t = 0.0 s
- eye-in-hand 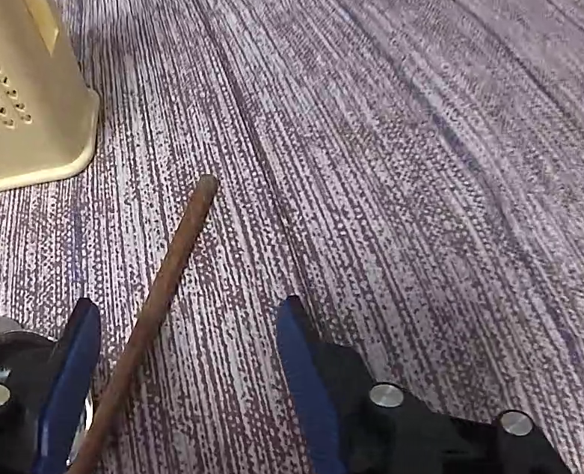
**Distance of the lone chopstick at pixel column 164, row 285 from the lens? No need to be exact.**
approximately 159 mm

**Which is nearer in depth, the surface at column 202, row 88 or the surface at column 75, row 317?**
the surface at column 75, row 317

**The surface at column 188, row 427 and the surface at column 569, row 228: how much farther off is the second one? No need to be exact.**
approximately 34 mm

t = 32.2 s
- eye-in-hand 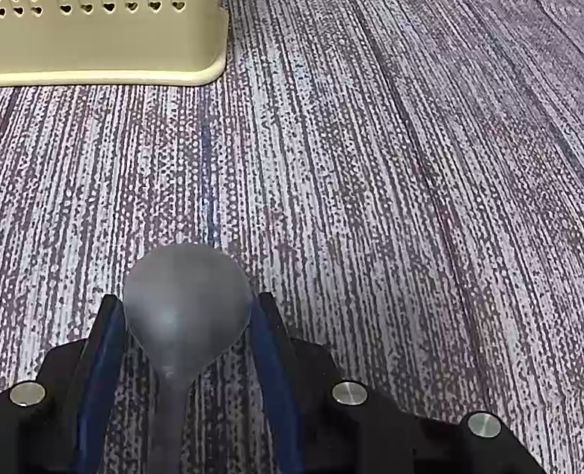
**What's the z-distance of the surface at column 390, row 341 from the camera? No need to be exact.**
approximately 135 mm

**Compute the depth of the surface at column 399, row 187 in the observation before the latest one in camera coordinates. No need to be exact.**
approximately 185 mm

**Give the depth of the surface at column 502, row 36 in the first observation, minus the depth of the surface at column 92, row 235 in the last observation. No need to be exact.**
101 mm

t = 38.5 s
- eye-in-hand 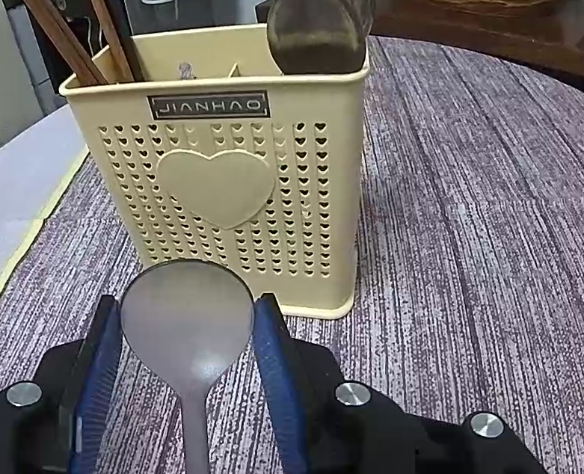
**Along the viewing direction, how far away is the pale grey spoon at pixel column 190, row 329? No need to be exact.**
approximately 126 mm

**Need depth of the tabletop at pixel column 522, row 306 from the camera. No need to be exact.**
approximately 268 mm

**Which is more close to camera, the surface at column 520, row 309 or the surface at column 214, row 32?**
the surface at column 214, row 32

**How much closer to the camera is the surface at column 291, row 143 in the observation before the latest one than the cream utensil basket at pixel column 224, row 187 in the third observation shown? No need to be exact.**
45 mm

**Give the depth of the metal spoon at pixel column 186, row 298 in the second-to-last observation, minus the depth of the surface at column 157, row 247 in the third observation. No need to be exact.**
-137 mm

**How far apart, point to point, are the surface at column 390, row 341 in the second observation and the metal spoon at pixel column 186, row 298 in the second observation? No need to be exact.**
approximately 62 mm

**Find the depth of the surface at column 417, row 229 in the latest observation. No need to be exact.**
approximately 326 mm

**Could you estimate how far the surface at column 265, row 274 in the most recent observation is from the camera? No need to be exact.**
approximately 260 mm

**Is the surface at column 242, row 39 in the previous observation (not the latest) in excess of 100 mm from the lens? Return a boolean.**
true

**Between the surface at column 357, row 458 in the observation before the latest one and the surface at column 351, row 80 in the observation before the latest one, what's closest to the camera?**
the surface at column 357, row 458 in the observation before the latest one

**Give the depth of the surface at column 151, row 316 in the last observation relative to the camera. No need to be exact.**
approximately 126 mm

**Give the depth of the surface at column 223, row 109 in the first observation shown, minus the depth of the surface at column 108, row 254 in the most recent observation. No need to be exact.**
-115 mm

